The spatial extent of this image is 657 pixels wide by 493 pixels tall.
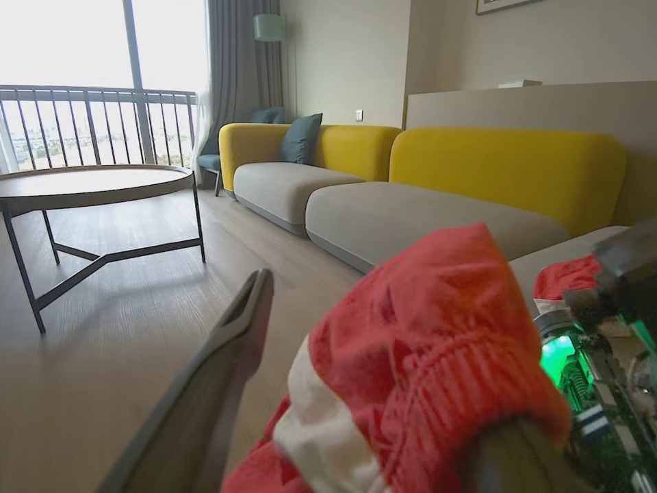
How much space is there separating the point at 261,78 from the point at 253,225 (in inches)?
77.55

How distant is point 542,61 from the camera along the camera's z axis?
5.389 ft

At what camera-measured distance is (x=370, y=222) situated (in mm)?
1339

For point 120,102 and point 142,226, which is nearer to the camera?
point 142,226

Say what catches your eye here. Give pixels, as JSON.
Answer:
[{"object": "round table", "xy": [70, 181]}]

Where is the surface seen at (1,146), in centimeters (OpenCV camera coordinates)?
(-251.9, -76.7, 258.5)

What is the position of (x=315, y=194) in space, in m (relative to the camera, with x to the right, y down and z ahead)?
(-0.065, -0.267, 1.697)

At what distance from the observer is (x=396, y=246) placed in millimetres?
1229

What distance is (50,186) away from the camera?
3.788 ft

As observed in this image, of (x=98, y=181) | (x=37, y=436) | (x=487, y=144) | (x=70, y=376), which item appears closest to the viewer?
(x=37, y=436)

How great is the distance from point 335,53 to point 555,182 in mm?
2196

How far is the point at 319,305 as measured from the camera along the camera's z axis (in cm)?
127.4

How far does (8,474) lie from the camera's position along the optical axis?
68.2cm

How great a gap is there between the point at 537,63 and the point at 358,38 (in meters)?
1.32

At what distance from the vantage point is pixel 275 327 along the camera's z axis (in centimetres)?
114.4

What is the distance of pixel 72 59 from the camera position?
2742 millimetres

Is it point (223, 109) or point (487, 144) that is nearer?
point (487, 144)

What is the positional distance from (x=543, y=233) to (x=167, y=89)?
342.8 centimetres
